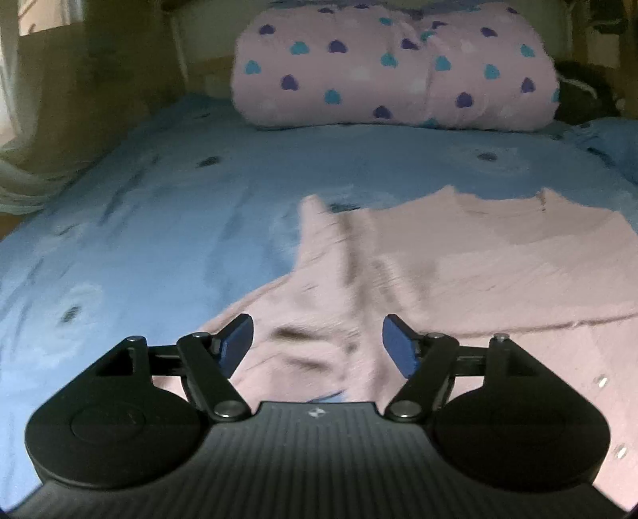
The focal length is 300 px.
sensor-to-blue flowered bed sheet seen at x=140, y=240 distance	405 mm
sensor-to-surface at x=539, y=282 distance	244 mm
sensor-to-wooden wall seen at x=100, y=80 distance	796 mm
sensor-to-surface at x=192, y=64 distance	1236 mm
sensor-to-small pink knitted garment seen at x=459, y=256 distance	293 mm
sensor-to-surface at x=266, y=206 distance	427 mm
proximity winner the surface at x=531, y=382 vs the surface at x=226, y=78	the surface at x=531, y=382
